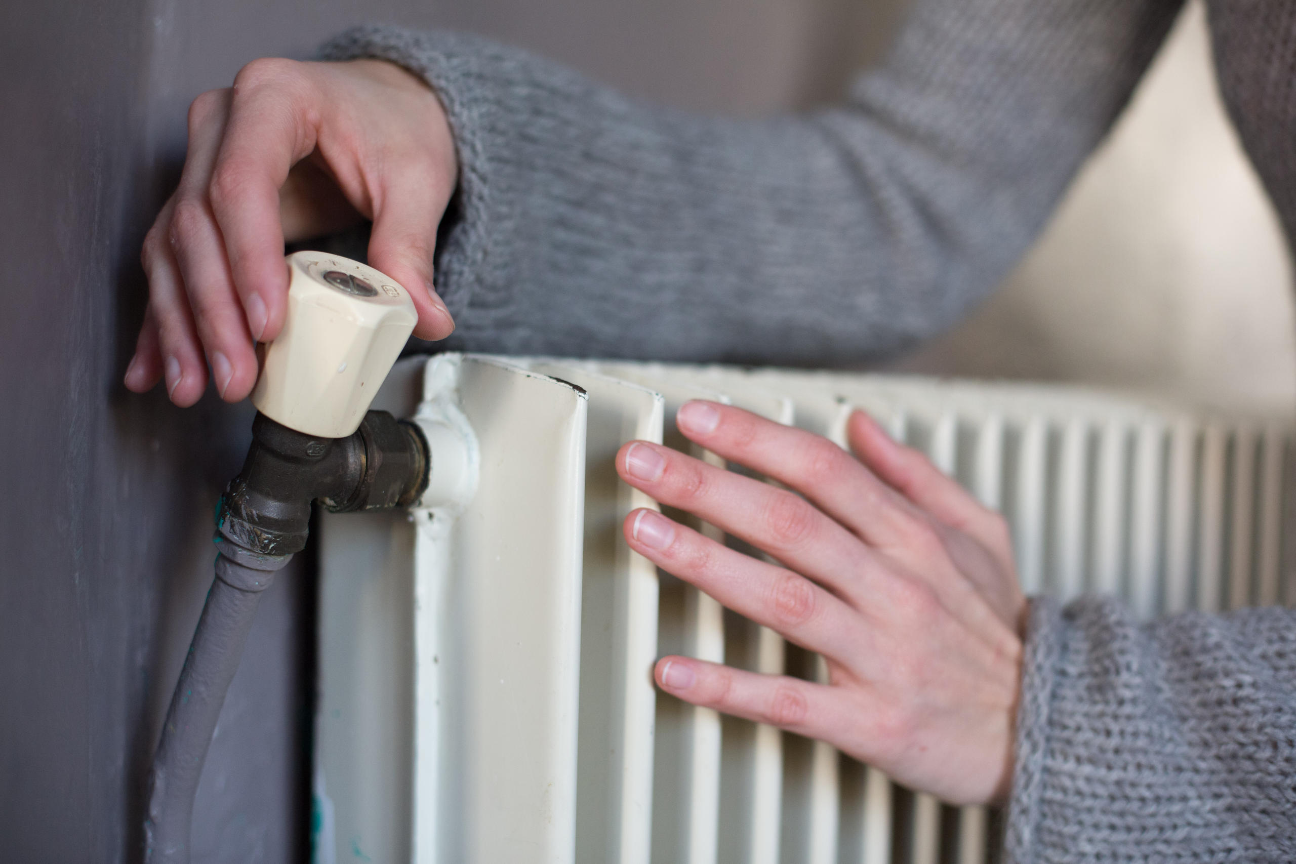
Q1. nearer the camera? pixel (95, 99) or the beige valve knob @ (332, 345)
Use a full sentence.
A1. Of the two, pixel (95, 99) and the beige valve knob @ (332, 345), the one nearest the camera is the beige valve knob @ (332, 345).

Q2. Quick sanity check: pixel (331, 571) more than 22 cm out from the camera? Return a boolean.
A2. true

Q3. Is pixel (126, 123) less than 20 cm from the camera? Return a boolean.
A3. false

Q4. What's the camera's distance to pixel (488, 693)? Use a full sentence.
A4. The distance from the camera to pixel (488, 693) is 46.6 cm.

